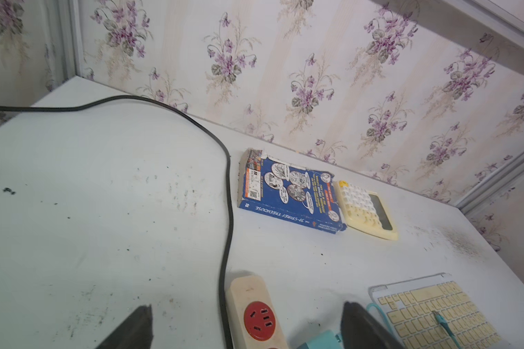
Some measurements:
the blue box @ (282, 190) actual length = 0.20 meters
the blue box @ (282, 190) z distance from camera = 0.42 meters
